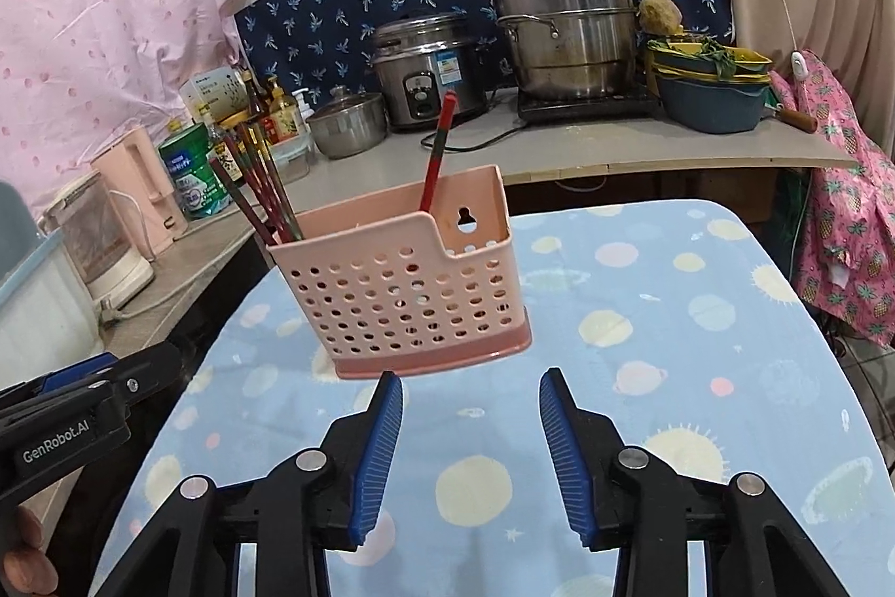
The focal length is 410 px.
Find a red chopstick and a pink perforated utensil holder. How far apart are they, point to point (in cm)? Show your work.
Red chopstick: at (444, 124), depth ≈ 23.4 cm
Pink perforated utensil holder: at (401, 289), depth ≈ 30.0 cm
Difference in the image plane ≈ 10.7 cm
Depth difference = 30.0 − 23.4 = 6.6 cm
Total distance = √(difference in the image plane² + depth difference²) = √(10.7² + 6.6²) = 12.6 cm
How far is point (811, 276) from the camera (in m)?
0.63
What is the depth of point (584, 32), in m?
0.60
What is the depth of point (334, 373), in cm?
37.0
